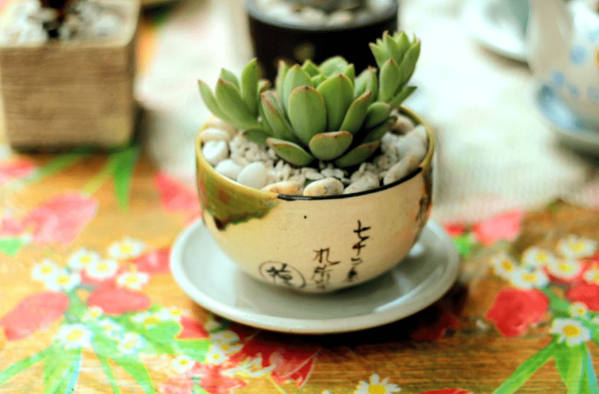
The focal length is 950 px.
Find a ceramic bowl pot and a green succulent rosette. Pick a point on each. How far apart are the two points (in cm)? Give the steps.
Ceramic bowl pot: pixel (316, 226), depth ≈ 46.8 cm
Green succulent rosette: pixel (320, 103), depth ≈ 46.7 cm
Gap across the image ≈ 6.0 cm
Depth gap = 46.8 - 46.7 = 0.1 cm
Straight-line distance = √(gap across the image² + depth gap²) = √(6.0² + 0.1²) = 6.0 cm
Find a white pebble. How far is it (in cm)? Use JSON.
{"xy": [324, 188], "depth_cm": 46.7}
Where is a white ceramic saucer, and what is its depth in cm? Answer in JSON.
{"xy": [312, 307], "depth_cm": 50.9}
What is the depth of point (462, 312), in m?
0.519
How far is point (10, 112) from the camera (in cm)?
67.5
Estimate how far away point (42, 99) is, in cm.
67.4
